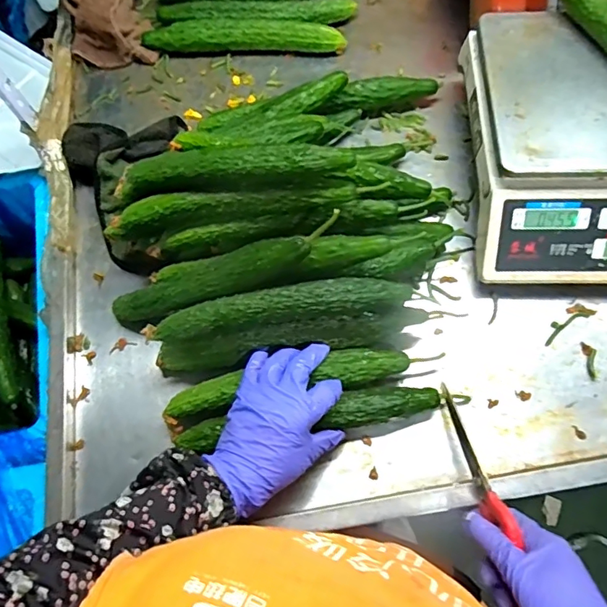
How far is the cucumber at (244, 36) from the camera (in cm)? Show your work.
Edge pixels: (142, 36), (346, 38)
True span ≈ 28.9 cm
Span in the image = √((346 - 142)² + (38 - 36)²) = 204 px
Focal length ≈ 490 px
Distance from the camera = focal length · true span / span in the image = 490 · 28.9 / 204 = 69.4 cm
